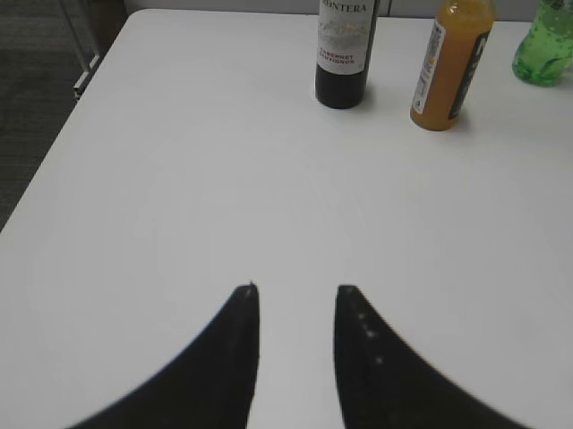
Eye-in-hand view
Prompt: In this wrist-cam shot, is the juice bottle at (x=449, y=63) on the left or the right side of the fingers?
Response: Should be right.

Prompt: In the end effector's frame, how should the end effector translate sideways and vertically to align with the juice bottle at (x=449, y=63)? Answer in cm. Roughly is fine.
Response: Shift 15 centimeters right and 5 centimeters up.

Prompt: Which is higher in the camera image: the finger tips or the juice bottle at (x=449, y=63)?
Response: The juice bottle at (x=449, y=63) is higher in the camera image.

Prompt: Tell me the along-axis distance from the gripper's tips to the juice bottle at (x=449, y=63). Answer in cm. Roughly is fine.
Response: Roughly 33 centimeters ahead of the tips.

